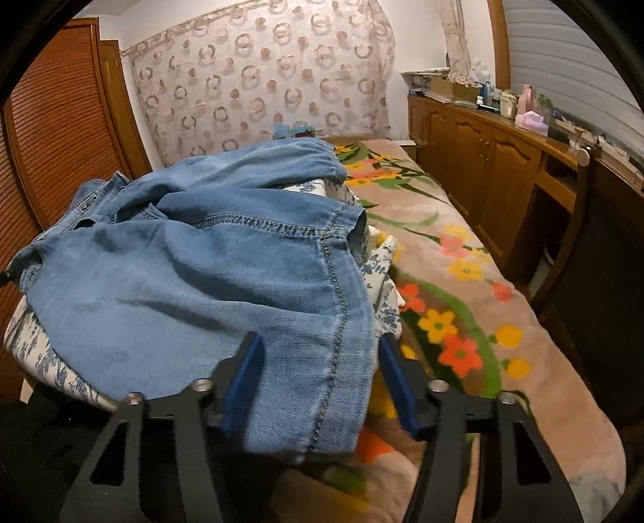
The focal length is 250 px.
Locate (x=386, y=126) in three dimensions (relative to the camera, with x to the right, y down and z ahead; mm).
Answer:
(538, -1220, 1753)

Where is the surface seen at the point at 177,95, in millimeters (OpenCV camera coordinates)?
(-1179, -1486, 1423)

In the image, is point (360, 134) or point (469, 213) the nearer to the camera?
point (469, 213)

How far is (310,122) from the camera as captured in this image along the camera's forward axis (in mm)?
1743

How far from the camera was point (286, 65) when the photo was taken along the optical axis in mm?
1399

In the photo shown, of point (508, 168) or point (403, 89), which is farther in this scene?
point (403, 89)

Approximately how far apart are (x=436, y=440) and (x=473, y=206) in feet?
4.82

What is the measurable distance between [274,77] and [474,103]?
143.9cm

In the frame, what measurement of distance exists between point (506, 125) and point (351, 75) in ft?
4.24

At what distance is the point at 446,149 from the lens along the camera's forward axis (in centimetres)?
131.0

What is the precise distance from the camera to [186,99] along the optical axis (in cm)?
146.5

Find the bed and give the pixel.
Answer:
[475, 282]

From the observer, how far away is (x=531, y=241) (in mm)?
826

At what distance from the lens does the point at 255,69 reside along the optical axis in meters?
1.40

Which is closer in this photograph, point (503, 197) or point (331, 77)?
point (503, 197)

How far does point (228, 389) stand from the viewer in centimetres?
6.9

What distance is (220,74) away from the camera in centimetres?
137.8

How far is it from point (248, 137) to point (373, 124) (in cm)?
102.4
